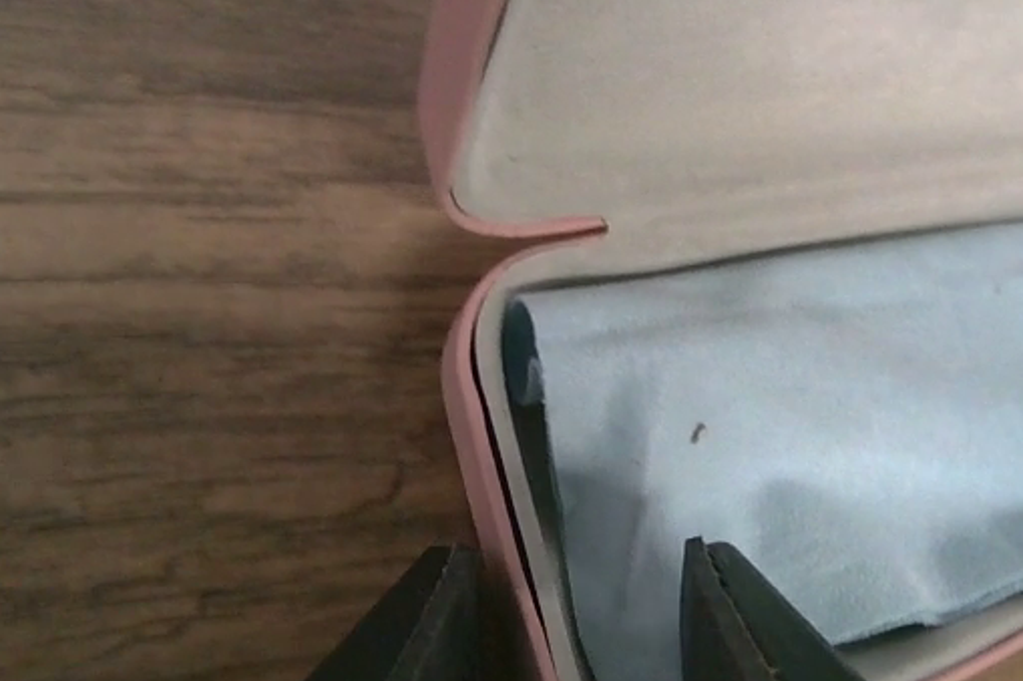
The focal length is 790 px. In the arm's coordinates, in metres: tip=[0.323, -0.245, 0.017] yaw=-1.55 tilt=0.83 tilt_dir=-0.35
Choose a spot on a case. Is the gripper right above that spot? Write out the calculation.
Case: at (754, 35)
Spot straight below the gripper: (582, 590)
Gap right in the picture ≈ 0.008 m
Gap up in the picture ≈ 0.059 m
Picture right, in the arm's axes = (cos(yaw), sin(yaw)) = (cos(-1.55), sin(-1.55)) = (0.021, -1.000)
Picture up, in the arm's axes = (-sin(yaw), cos(yaw)) = (1.000, 0.021)
Move = gap right × picture right + gap up × picture up = 0.008 × (0.021, -1.000) + 0.059 × (1.000, 0.021) = (0.059, -0.007) m
Goal = tip + move = (0.323, -0.245) + (0.059, -0.007) = (0.382, -0.252) m
Length of the move = √(0.059² + (-0.007)²) = 0.059 m
Lined up (within 0.02 m)? 0.059 ≥ 0.02, so no
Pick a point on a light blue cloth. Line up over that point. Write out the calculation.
Light blue cloth: at (933, 426)
Spot straight below the gripper: (582, 590)
Gap right in the picture ≈ 0.054 m
Gap up in the picture ≈ 0.023 m
Picture right, in the arm's axes = (cos(yaw), sin(yaw)) = (cos(-1.55), sin(-1.55)) = (0.021, -1.000)
Picture up, in the arm's axes = (-sin(yaw), cos(yaw)) = (1.000, 0.021)
Move = gap right × picture right + gap up × picture up = 0.054 × (0.021, -1.000) + 0.023 × (1.000, 0.021) = (0.024, -0.054) m
Goal = tip + move = (0.323, -0.245) + (0.024, -0.054) = (0.347, -0.299) m
Length of the move = √(0.024² + (-0.054)²) = 0.059 m
Lined up before the move (within 0.02 m)? 0.059 ≥ 0.02, so no
